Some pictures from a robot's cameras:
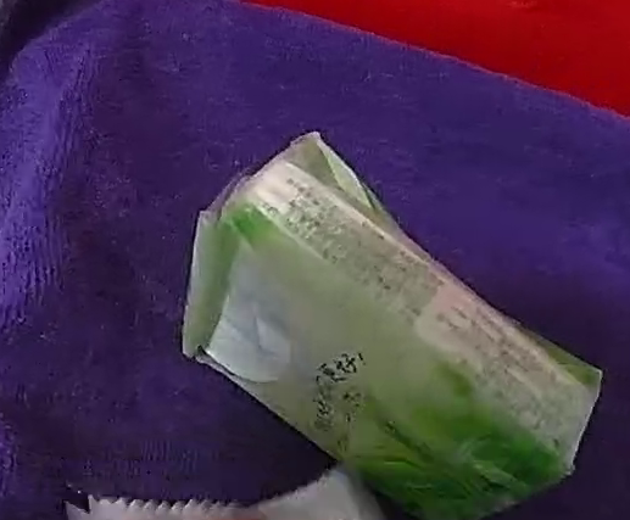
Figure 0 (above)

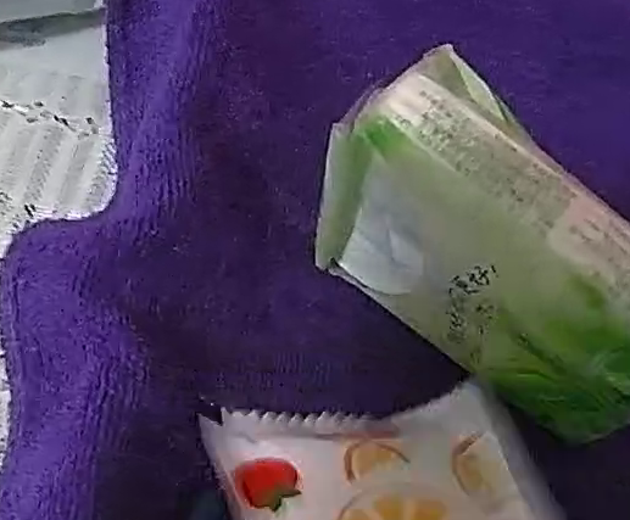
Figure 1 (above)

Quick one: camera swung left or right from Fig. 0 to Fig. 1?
left
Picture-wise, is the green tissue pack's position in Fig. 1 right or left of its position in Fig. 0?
right
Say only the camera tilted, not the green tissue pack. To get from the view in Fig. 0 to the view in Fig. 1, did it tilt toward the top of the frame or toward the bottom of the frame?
toward the bottom of the frame
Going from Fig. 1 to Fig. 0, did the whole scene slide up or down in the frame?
down
